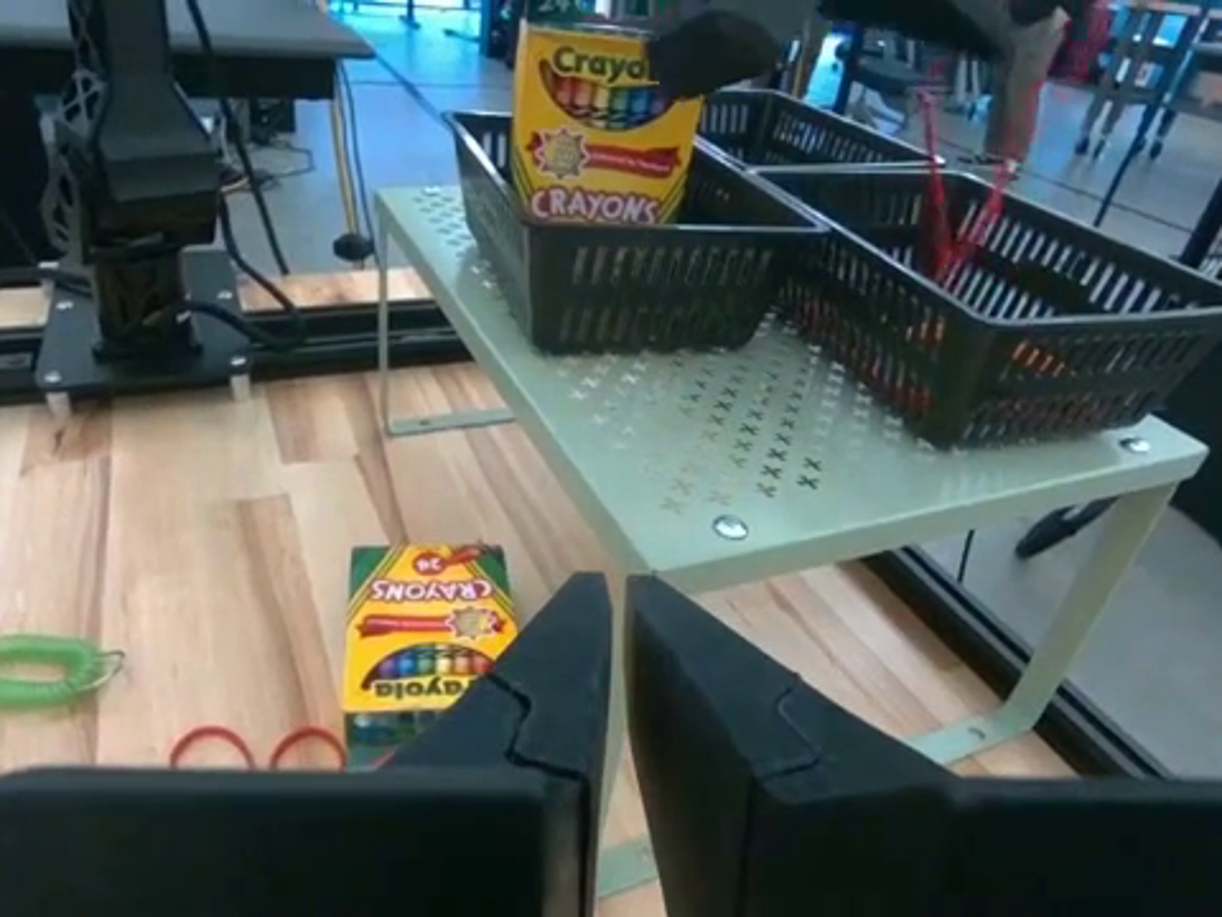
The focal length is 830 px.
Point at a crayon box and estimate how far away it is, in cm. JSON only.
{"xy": [599, 131], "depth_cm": 33.0}
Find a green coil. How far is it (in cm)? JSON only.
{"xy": [90, 666], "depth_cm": 34.6}
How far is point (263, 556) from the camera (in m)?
0.42
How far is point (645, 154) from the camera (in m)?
0.34
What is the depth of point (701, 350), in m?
0.32
